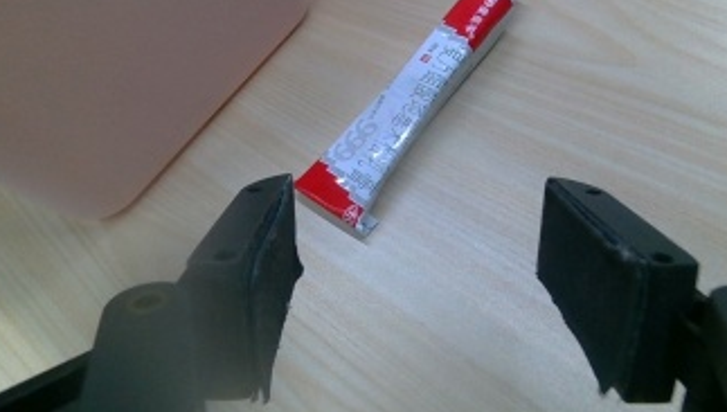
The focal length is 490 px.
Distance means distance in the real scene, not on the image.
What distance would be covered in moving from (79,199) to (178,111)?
0.048m

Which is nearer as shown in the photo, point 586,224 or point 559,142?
point 586,224

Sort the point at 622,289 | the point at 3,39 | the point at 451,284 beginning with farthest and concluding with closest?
the point at 451,284, the point at 3,39, the point at 622,289

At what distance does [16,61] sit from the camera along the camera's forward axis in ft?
0.446

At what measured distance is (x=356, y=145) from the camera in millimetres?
181

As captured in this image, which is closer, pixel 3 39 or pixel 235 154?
pixel 3 39

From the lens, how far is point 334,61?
0.213 meters

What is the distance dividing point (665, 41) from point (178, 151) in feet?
0.669

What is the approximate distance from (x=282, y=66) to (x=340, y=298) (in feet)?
0.360

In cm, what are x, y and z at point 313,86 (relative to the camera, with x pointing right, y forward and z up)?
(-2.1, 21.0, 5.2)

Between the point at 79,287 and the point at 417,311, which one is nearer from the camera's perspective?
the point at 417,311

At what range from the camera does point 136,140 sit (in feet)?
0.600

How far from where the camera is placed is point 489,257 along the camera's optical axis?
166mm

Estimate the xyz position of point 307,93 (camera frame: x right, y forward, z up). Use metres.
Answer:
(-0.024, 0.209, 0.048)

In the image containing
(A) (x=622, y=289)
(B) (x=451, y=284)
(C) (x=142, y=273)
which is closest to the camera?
(A) (x=622, y=289)

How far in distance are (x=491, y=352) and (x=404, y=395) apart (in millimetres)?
30

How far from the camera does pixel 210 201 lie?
195 mm

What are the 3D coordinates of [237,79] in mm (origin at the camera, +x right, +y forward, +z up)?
(-54, 209, 54)

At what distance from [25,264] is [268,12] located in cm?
14.2

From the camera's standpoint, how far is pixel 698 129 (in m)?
0.171

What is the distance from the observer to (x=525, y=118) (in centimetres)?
18.6

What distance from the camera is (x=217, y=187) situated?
7.74 inches

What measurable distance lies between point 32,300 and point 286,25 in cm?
15.1
